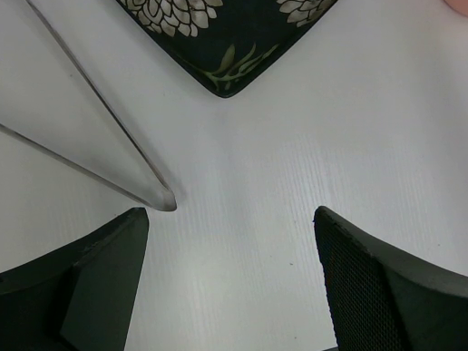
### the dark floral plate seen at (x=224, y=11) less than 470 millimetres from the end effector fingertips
Yes

